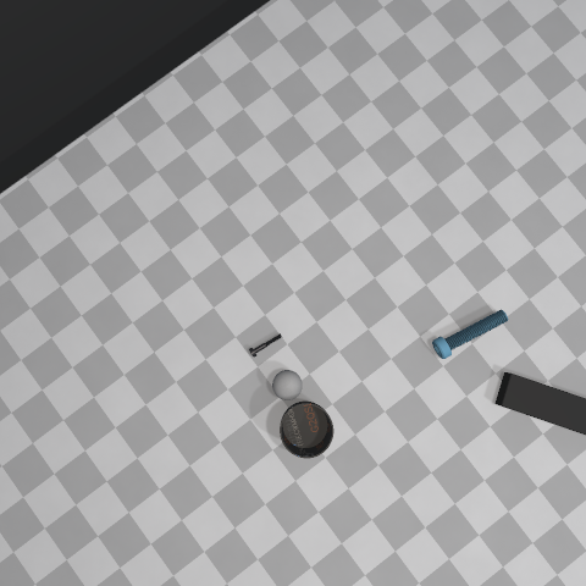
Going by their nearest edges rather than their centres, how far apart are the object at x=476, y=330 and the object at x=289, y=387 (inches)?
6.2
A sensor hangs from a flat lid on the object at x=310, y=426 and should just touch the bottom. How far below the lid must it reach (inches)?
1.5
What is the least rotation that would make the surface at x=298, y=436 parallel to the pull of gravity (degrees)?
90
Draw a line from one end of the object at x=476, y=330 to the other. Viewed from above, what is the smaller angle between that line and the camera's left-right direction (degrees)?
27
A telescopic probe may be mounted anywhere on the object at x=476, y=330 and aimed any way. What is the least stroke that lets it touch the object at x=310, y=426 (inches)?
5.7
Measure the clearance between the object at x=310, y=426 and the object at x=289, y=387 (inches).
0.2
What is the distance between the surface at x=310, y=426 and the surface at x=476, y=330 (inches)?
8.6
